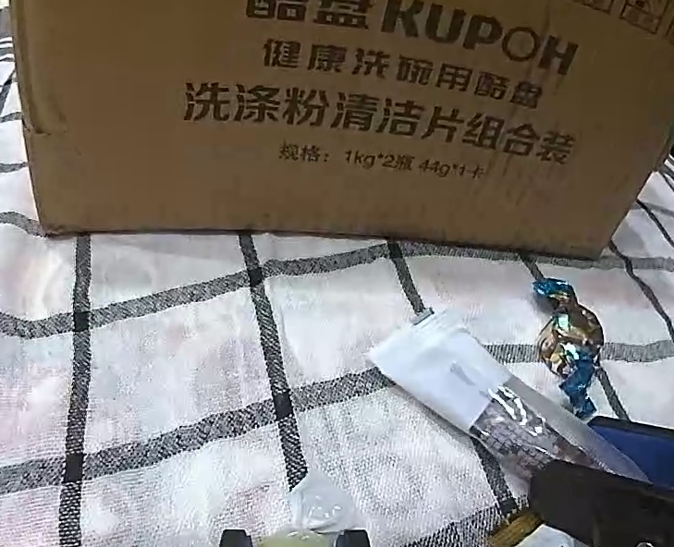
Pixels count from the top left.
Q: Tell me the distance from the viewpoint to the tall cardboard box at column 347, row 52. (Unit: cm) Just the number.
A: 15.9
Q: Checking: how far is point column 664, row 496 from my camera right now? (Unit: cm) Just the number.
A: 10.5
Q: distance camera point column 655, row 128
(Unit: cm) Just the number.
A: 18.9
Q: Who is nearer to the camera, point column 61, row 253 or point column 663, row 251?
A: point column 61, row 253
